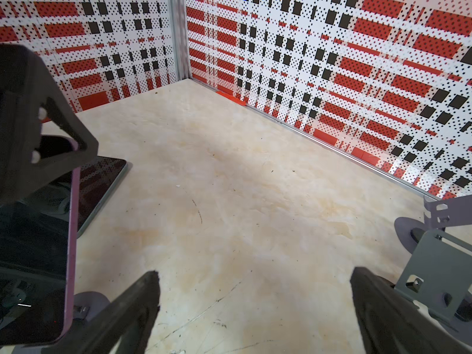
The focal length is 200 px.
Query: In a left-to-right mirrored copy of this picture, which half holds the phone seen at (22,235): left or right?
Result: right
Query: Suppose the picture is shown in a mirror. Does the grey stand seen at (89,301) then appear on the left?
Result: no
Query: Splitting the photo down the middle, which half would be wrong to throw away if the phone seen at (22,235) is needed, left or right?
Result: left
